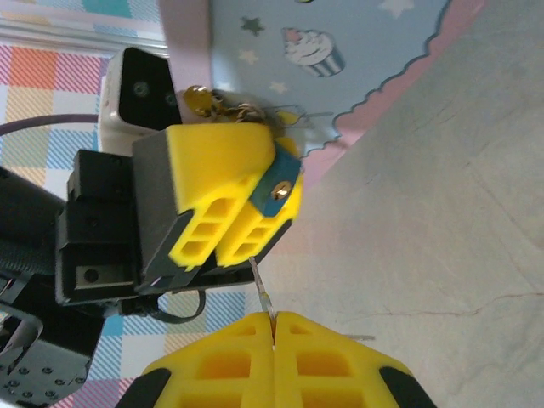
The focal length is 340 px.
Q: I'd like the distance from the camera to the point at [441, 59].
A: Roughly 15.4 centimeters from the viewpoint.
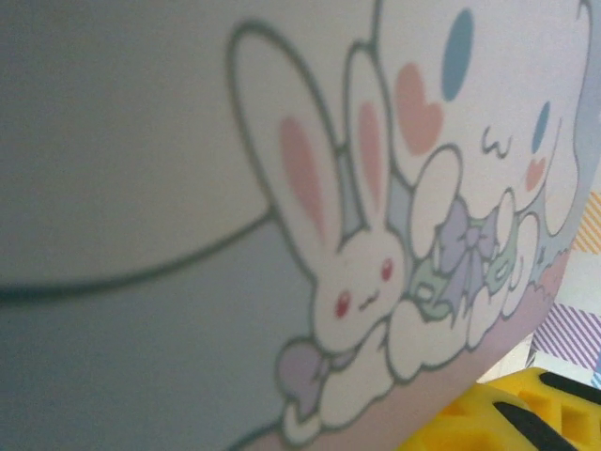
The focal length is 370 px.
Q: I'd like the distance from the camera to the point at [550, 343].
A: Roughly 58.1 centimeters from the viewpoint.
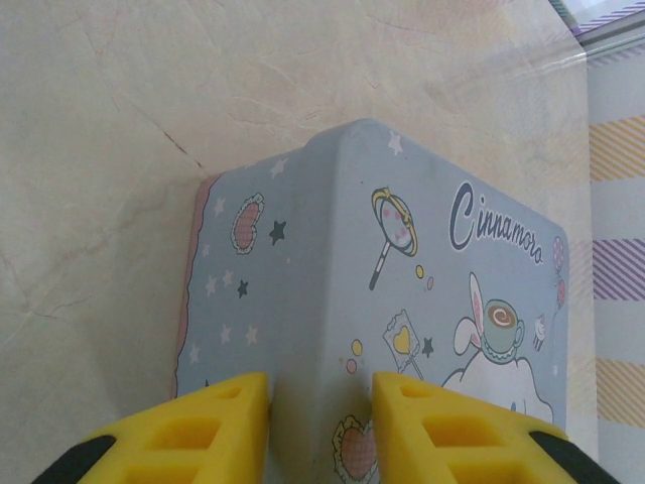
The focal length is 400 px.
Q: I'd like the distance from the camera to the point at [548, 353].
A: Roughly 17.1 centimeters from the viewpoint.
